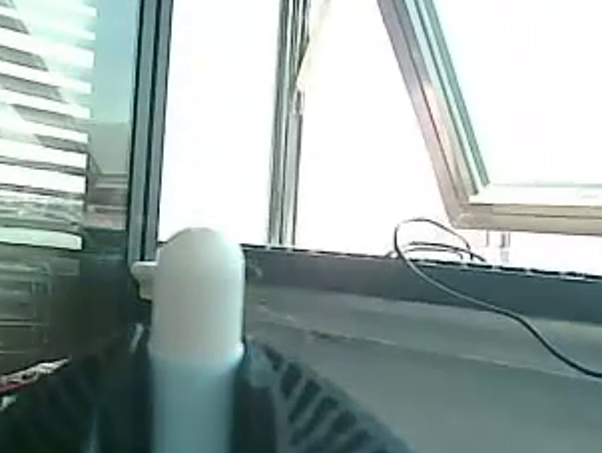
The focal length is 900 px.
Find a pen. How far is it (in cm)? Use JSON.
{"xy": [188, 386], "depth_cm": 12.1}
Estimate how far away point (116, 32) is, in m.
0.847
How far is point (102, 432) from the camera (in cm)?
10.7
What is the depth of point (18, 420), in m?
0.106
